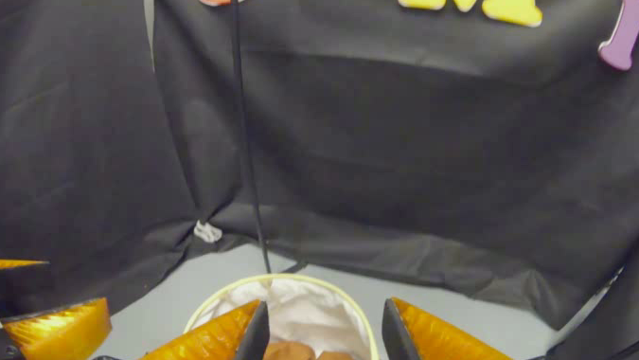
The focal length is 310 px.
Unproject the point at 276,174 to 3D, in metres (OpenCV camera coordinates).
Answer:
(-0.151, -0.021, 1.074)

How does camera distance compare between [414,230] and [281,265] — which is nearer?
[414,230]

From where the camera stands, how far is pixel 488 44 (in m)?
0.568

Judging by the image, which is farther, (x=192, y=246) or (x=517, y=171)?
(x=192, y=246)

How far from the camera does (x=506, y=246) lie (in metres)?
0.912

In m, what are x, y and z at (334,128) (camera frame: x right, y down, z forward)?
(0.044, -0.170, 0.874)

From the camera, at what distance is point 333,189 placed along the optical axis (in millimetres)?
1039

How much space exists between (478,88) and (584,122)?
0.332 m

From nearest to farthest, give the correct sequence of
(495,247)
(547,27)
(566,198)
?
(547,27) < (566,198) < (495,247)

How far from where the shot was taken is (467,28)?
566 mm

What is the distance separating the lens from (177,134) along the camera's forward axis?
104.5 cm

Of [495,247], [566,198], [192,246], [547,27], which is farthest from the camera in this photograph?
[192,246]

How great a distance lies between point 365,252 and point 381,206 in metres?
0.234

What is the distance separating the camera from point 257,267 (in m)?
1.124

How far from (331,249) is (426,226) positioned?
1.238ft

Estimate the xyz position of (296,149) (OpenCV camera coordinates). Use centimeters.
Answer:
(-7.3, -11.2, 96.7)

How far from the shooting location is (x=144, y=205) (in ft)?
3.375

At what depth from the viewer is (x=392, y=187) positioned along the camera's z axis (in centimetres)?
94.6

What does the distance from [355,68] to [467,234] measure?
2.354 ft

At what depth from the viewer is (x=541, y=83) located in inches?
22.34

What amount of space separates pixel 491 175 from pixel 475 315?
23.33 inches

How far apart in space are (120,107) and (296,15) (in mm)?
642

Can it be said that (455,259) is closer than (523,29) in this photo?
No
